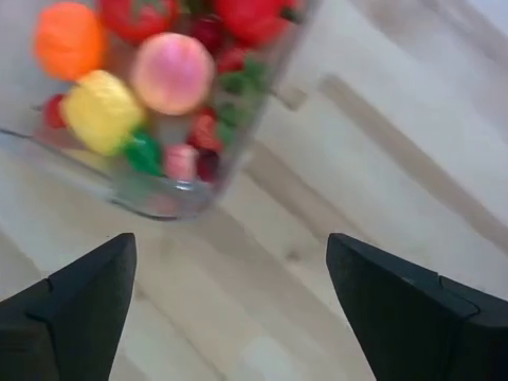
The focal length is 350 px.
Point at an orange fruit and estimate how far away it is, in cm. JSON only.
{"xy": [70, 38], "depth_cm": 22.0}
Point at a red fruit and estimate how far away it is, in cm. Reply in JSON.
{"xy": [54, 121], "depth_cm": 24.7}
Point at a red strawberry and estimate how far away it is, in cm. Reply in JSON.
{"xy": [202, 138], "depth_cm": 23.2}
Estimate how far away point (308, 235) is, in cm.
25.7
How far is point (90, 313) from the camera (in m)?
0.072
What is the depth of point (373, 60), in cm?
25.4
